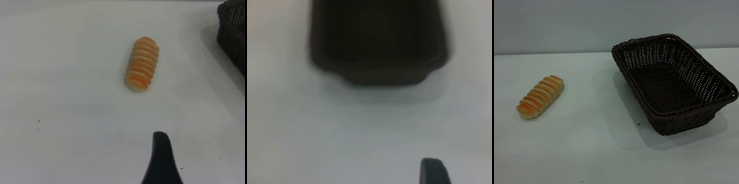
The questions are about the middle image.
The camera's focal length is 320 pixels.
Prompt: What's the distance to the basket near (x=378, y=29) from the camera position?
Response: roughly 22.2 in

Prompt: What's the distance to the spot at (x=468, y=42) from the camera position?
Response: roughly 22.1 in

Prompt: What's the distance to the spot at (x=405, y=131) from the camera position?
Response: roughly 18.7 in

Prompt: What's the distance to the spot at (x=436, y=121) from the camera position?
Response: roughly 19.0 in

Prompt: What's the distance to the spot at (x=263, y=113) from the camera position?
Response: roughly 19.6 in

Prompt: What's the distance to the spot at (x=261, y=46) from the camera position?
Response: roughly 22.3 in

